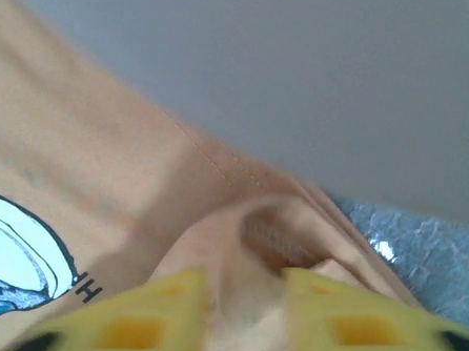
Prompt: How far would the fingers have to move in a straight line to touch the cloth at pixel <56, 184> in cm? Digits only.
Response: 7.9

